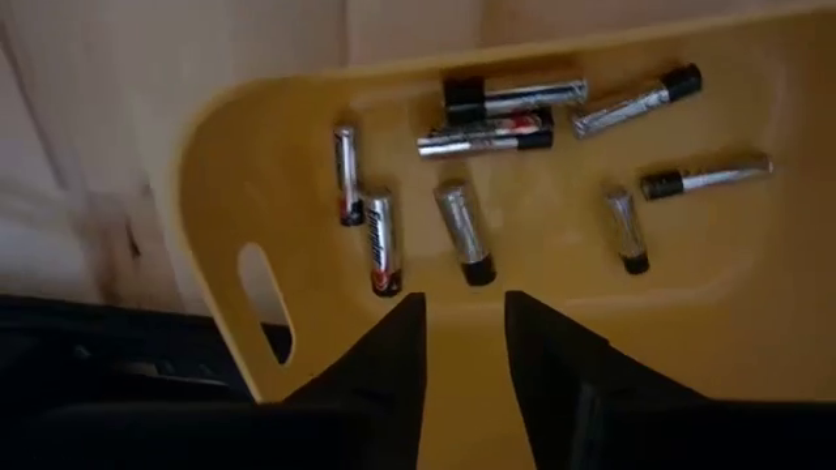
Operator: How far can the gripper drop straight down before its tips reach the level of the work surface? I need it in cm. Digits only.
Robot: 8.2
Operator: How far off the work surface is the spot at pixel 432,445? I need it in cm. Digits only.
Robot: 6.6
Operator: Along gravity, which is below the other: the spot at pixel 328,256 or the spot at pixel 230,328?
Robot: spot at pixel 328,256
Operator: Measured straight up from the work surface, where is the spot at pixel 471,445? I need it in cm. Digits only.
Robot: 6.6
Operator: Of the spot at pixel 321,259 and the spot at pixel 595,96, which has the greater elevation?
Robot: spot at pixel 321,259
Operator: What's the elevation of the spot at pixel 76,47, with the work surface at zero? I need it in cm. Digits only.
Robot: 0.0
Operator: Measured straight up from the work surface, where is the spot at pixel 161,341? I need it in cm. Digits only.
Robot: 2.0
